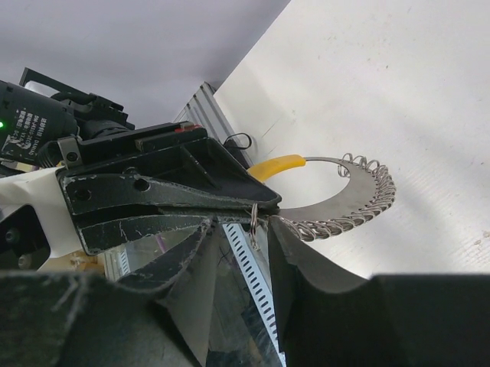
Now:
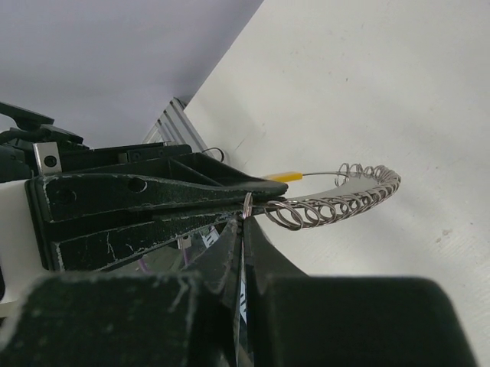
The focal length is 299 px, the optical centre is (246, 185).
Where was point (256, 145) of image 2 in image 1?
[285, 133]
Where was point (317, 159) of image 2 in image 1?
[348, 149]
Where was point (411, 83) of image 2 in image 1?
[460, 71]
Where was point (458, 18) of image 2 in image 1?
out of view
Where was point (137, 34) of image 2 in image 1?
[172, 15]
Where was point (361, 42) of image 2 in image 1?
[406, 27]
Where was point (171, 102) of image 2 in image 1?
[201, 86]
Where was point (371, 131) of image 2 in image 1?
[410, 122]
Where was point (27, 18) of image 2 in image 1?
out of view
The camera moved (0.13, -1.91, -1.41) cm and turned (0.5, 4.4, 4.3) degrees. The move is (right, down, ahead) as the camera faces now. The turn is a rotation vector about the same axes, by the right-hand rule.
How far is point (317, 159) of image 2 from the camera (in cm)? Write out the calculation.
In image 1: (348, 149)
Lens distortion: small
With the camera's turn undone = (348, 149) rotated by (-0.5, -4.4, -4.3) degrees = (320, 146)
Parallax in y = 146 - 159 = -13 px
Pixels from centre = 146 - 185 = -39 px
Depth = (focal length * move down - pixels from centre * move ahead) / parallax = (299 * (-1.91) - (-39) * (-1.41)) / (-13) = (-571.09 - 54.99) / (-13) = -626.08 / (-13) = 48.2 cm
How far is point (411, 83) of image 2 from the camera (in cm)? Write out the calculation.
In image 1: (460, 71)
Lens distortion: small
With the camera's turn undone = (460, 71) rotated by (-0.5, -4.4, -4.3) degrees = (418, 65)
Parallax in y = 65 - 83 = -18 px
Pixels from centre = 65 - 185 = -120 px
Depth = (focal length * move down - pixels from centre * move ahead) / parallax = (299 * (-1.91) - (-120) * (-1.41)) / (-18) = (-571.09 - 169.2) / (-18) = -740.29 / (-18) = 41.1 cm
